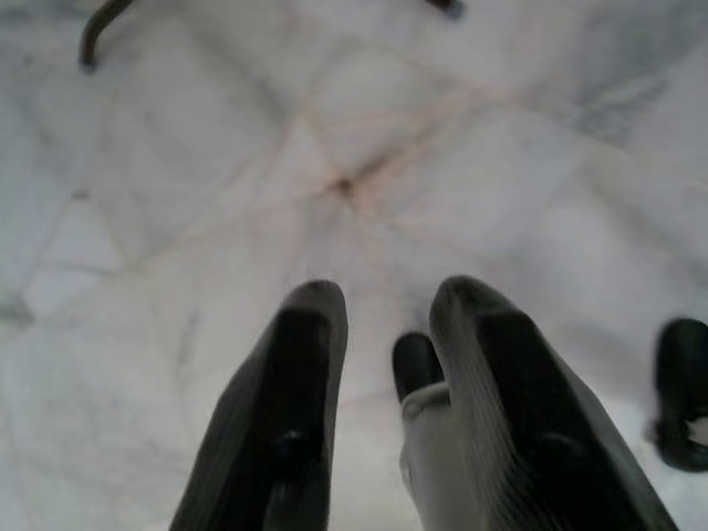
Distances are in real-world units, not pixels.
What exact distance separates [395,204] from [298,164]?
169 mm

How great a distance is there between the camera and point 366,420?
25.76 inches

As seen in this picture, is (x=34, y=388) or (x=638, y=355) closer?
(x=638, y=355)

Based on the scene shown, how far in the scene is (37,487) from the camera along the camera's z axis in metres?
0.759

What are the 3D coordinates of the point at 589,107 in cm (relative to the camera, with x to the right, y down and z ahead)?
(33.4, -22.9, 64.6)

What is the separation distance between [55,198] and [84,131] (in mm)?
136

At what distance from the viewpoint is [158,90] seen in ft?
2.704

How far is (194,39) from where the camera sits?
827 millimetres

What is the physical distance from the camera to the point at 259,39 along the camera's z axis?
79.8 centimetres

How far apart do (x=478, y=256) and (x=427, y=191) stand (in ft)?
0.392

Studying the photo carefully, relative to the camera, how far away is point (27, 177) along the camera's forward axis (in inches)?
33.06

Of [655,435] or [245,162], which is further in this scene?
[245,162]

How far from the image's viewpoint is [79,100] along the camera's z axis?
840 millimetres

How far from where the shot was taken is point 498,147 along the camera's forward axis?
655 mm

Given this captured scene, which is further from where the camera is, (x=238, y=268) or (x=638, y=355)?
(x=238, y=268)

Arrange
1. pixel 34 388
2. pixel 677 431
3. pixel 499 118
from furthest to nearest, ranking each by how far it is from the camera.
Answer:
pixel 34 388
pixel 499 118
pixel 677 431

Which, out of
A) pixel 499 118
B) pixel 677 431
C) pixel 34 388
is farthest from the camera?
pixel 34 388

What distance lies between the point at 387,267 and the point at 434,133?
8.33 inches

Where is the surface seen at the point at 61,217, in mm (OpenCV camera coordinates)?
(-542, -90, 820)

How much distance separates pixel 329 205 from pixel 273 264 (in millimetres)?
125

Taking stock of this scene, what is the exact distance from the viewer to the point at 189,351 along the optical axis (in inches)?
27.80

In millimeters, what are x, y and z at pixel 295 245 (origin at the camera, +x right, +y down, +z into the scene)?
(-94, -33, 692)

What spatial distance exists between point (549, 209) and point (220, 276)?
0.502 metres
